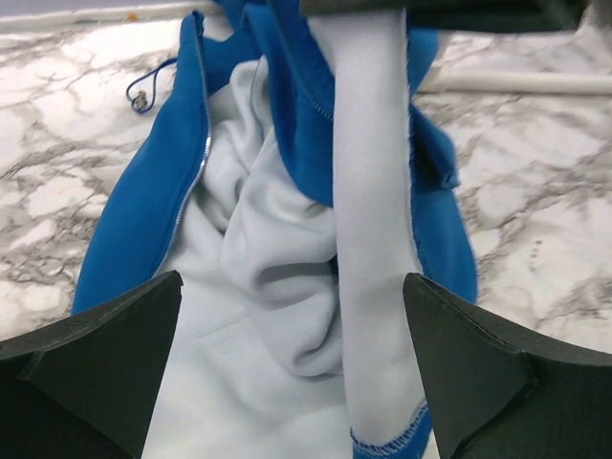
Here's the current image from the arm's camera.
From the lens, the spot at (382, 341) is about 14.6 centimeters away.
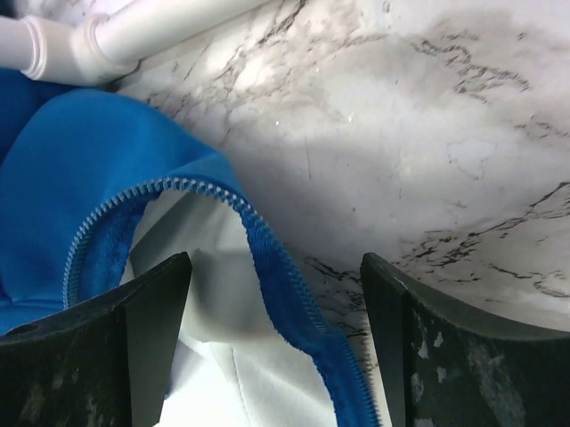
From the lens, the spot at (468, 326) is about 7.0 centimeters away.
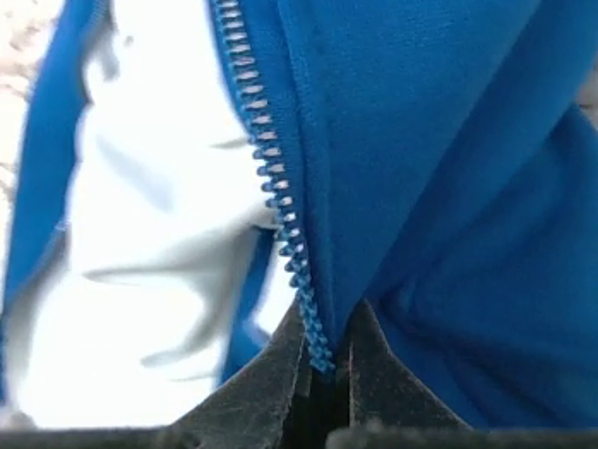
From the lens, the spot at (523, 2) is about 12.6 centimeters away.
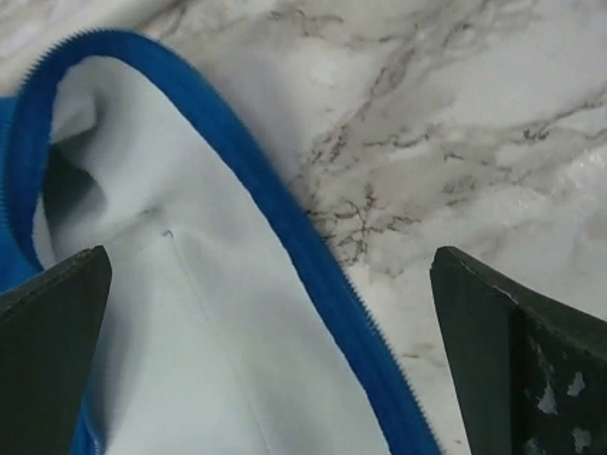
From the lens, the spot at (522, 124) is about 22.9 centimeters away.
